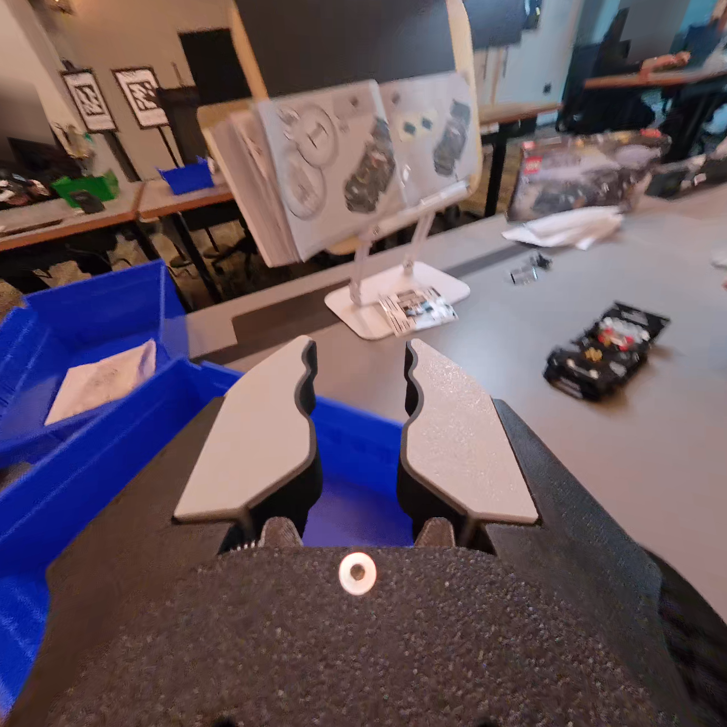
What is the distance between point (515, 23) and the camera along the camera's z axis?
0.529 metres

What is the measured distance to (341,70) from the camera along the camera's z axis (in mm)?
314

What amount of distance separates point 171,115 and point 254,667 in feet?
8.853

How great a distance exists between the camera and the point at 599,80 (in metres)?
2.586

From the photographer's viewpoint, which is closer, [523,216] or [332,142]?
[332,142]

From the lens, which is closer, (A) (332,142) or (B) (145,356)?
(A) (332,142)

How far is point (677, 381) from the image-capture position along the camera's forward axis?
352 mm

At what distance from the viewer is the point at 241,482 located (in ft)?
0.219

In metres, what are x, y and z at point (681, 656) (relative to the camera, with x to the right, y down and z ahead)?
(0.193, 0.177, 0.185)

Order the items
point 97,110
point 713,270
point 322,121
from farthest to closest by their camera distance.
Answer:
point 97,110, point 713,270, point 322,121

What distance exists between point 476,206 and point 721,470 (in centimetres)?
310.6

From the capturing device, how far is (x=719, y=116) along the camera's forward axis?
3379 millimetres

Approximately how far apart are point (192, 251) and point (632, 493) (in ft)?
6.813

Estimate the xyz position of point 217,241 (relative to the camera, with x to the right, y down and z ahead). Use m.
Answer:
(-1.423, -1.190, 2.973)

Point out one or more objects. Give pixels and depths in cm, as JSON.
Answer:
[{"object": "blue bin", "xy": [118, 452], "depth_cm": 28.1}]

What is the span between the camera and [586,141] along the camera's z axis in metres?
0.608

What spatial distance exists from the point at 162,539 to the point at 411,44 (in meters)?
0.514

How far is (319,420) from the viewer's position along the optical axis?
0.270m
